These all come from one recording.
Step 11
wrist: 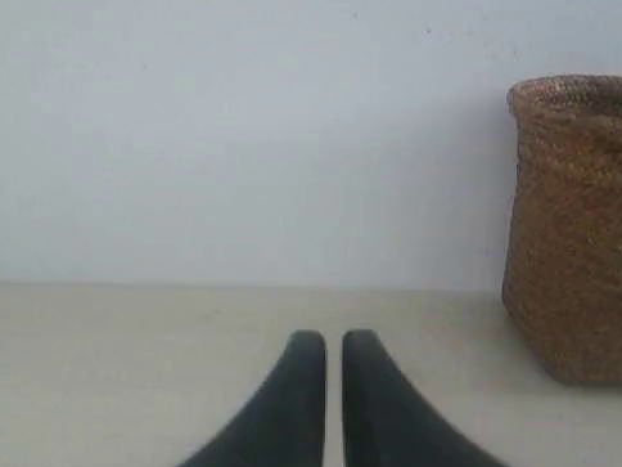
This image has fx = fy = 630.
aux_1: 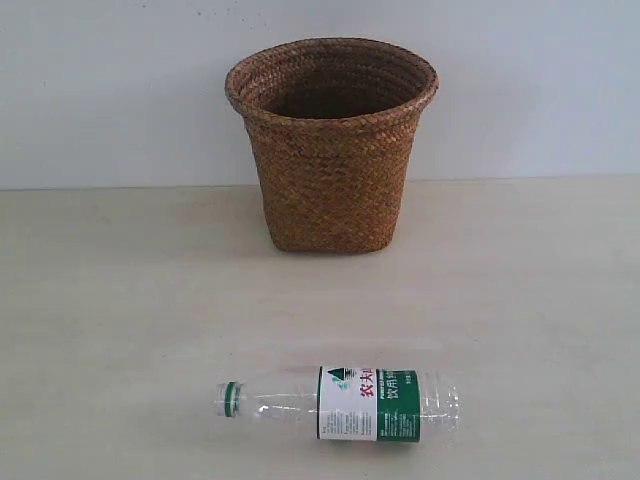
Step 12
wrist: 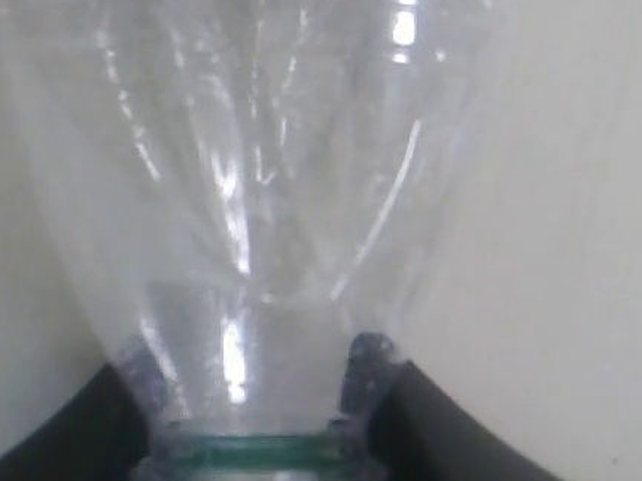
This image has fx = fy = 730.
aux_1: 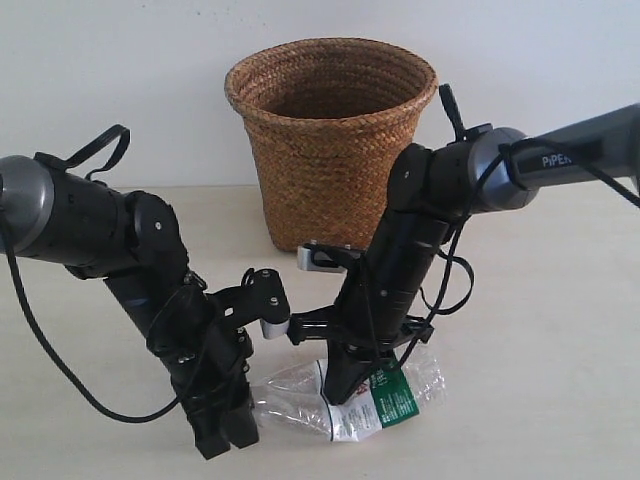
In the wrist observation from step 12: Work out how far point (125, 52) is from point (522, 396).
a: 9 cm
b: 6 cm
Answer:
a
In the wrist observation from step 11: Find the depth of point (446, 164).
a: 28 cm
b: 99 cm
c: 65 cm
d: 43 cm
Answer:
c
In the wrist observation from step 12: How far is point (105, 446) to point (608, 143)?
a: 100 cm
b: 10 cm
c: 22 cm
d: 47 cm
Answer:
b
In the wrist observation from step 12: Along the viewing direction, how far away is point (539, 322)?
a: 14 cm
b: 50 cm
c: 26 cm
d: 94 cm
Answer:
a
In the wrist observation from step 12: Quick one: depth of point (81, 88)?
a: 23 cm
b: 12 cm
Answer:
b
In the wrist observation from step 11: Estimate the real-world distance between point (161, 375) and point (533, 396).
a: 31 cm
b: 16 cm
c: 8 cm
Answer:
a
